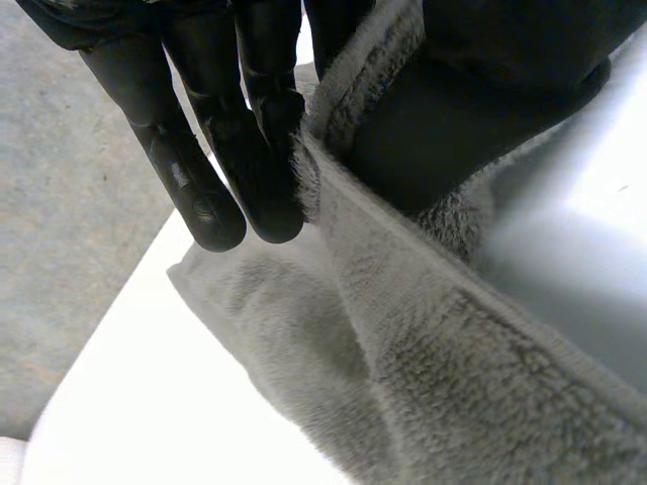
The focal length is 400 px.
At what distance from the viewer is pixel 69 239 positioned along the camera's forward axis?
534 millimetres

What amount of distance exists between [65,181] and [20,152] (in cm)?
5.7

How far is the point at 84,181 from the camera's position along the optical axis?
0.534m

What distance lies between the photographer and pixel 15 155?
49.1cm

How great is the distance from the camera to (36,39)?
48.6 centimetres

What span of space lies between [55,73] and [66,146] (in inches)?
3.55

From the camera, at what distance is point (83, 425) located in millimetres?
405

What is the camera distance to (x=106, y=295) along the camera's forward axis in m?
0.568

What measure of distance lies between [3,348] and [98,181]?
249mm

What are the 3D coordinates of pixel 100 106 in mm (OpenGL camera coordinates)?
(-302, 188, -531)

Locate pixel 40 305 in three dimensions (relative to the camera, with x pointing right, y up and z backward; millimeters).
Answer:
(-380, -80, -527)

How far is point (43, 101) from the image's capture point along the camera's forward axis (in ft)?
1.634

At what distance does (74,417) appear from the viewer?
0.438 metres

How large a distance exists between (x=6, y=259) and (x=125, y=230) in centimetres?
14.3

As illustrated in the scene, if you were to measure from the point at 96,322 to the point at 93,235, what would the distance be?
0.125 metres

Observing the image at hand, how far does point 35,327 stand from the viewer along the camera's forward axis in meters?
0.528

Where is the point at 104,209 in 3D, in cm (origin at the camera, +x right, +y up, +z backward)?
(-30.7, 5.1, -55.1)

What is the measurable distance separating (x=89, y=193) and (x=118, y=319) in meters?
0.179
